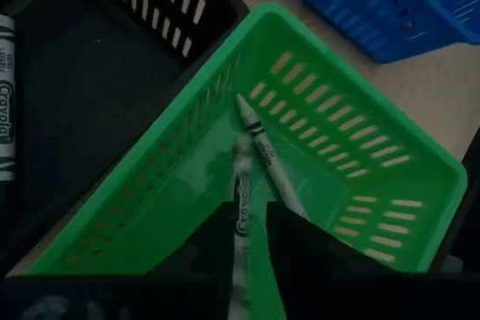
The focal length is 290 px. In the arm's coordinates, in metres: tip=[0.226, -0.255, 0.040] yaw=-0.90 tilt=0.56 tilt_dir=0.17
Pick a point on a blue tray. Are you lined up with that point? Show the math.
Blue tray: at (421, 25)
Going straight down, the gripper lands at: (222, 210)
Offset right in the image ~ 0.089 m
Offset up in the image ~ 0.090 m
Image right, in the arm's axes = (cos(yaw), sin(yaw)) = (cos(-0.90), sin(-0.90)) = (0.622, -0.783)
Image up, in the arm's axes = (-sin(yaw), cos(yaw)) = (0.783, 0.622)
Move = offset right * image right + offset up * image up = 0.089 * (0.622, -0.783) + 0.090 * (0.783, 0.622) = (0.126, -0.014) m
Target = tip + move = (0.226, -0.255) + (0.126, -0.014) = (0.352, -0.269) m
Distance to move = sqrt(0.126**2 + (-0.014)**2) = 0.127 m
Lined up (within 0.02 m)? 0.127 >= 0.02, so no
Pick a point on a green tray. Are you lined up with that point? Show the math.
Green tray: at (358, 169)
Going straight down, the gripper lands at: (222, 210)
Offset right in the image ~ 0.069 m
Offset up in the image ~ 0.022 m
Image right, in the arm's axes = (cos(yaw), sin(yaw)) = (cos(-0.90), sin(-0.90)) = (0.622, -0.783)
Image up, in the arm's axes = (-sin(yaw), cos(yaw)) = (0.783, 0.622)
Move = offset right * image right + offset up * image up = 0.069 * (0.622, -0.783) + 0.022 * (0.783, 0.622) = (0.060, -0.040) m
Target = tip + move = (0.226, -0.255) + (0.060, -0.040) = (0.286, -0.295) m
Distance to move = sqrt(0.060**2 + (-0.040)**2) = 0.072 m
Lined up (within 0.02 m)? 0.072 >= 0.02, so no
